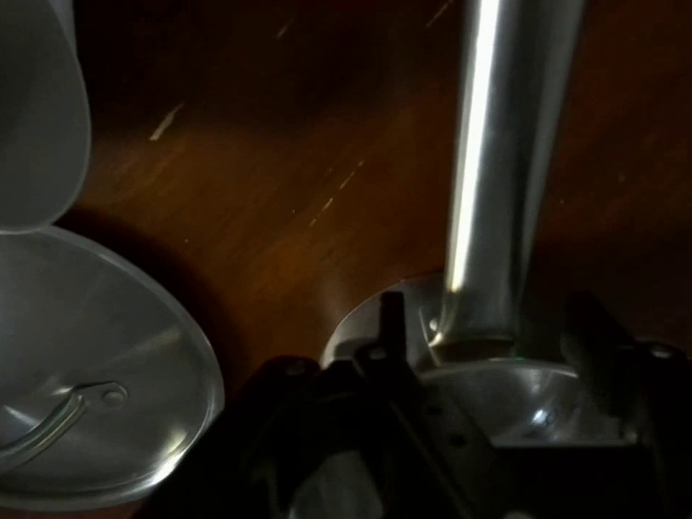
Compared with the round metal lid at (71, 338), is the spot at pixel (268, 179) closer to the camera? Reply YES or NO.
YES.
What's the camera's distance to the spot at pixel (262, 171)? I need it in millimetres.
Measured from the camera, the spot at pixel (262, 171) is 218 mm away.
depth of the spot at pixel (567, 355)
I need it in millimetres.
Looking through the camera, the spot at pixel (567, 355) is about 161 mm away.
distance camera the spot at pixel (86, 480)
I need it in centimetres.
From where the picture was taken, the spot at pixel (86, 480) is about 30.9 cm away.
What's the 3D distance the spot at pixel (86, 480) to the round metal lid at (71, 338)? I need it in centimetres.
The direct distance between the spot at pixel (86, 480) and the round metal lid at (71, 338) works out to 10.4 cm.
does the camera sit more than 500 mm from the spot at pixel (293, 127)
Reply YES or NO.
NO.
